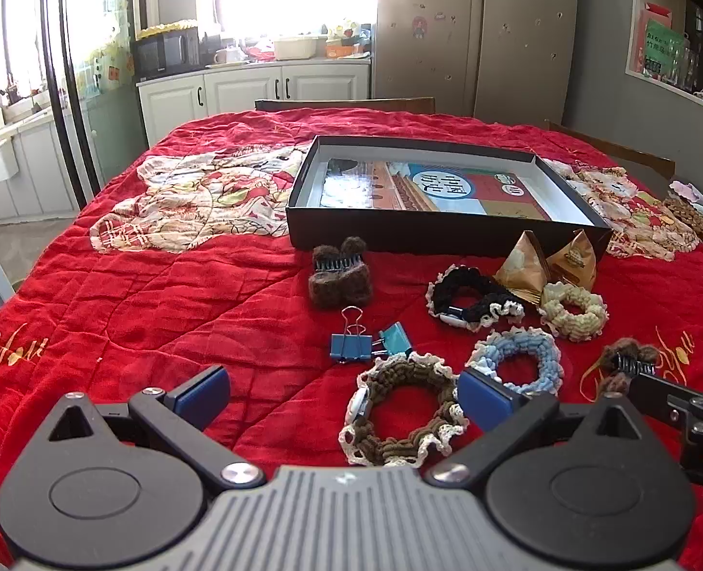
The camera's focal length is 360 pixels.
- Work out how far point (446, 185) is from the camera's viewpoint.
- Its depth is about 417 mm.
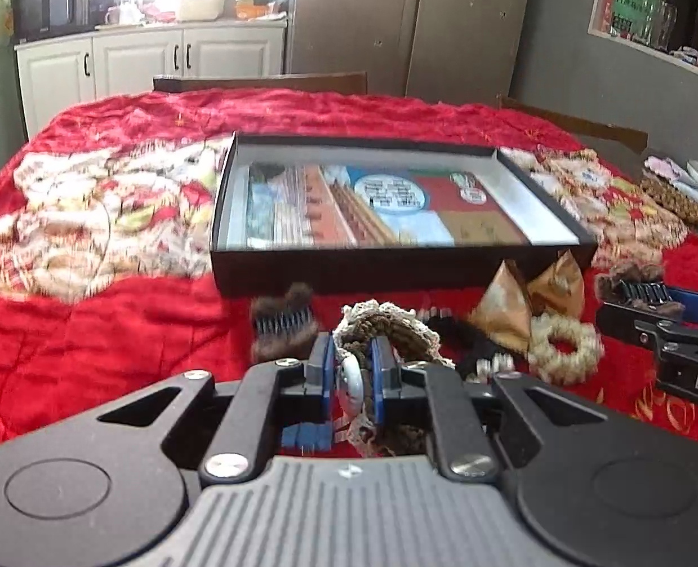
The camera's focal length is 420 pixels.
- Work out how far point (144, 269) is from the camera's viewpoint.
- Its depth is about 296 mm.
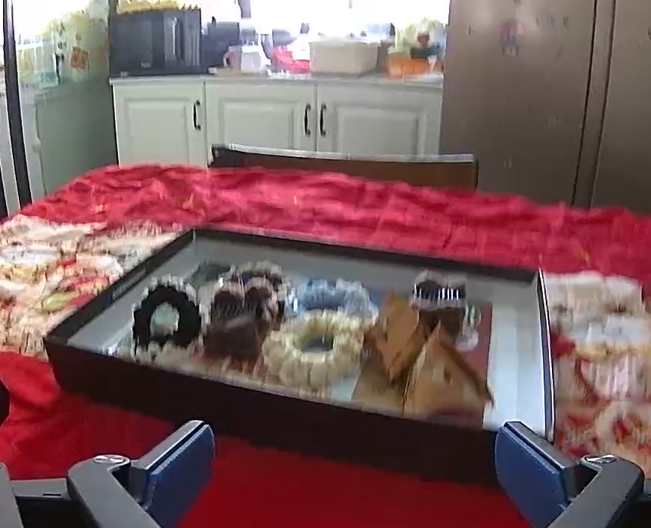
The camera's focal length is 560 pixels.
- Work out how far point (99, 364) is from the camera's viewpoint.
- Its depth is about 329 mm.
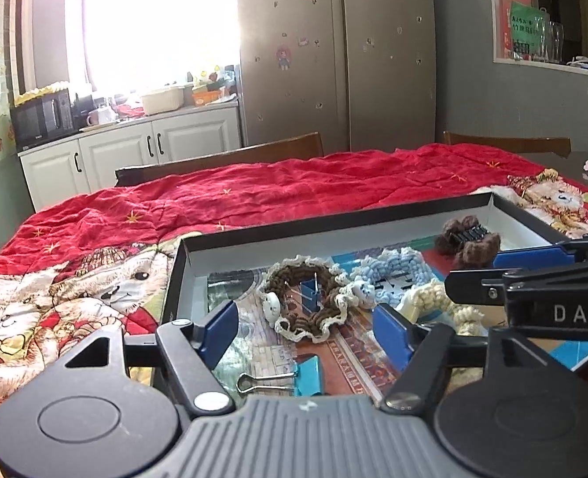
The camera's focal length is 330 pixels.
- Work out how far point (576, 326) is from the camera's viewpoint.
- Its depth is about 83 mm.
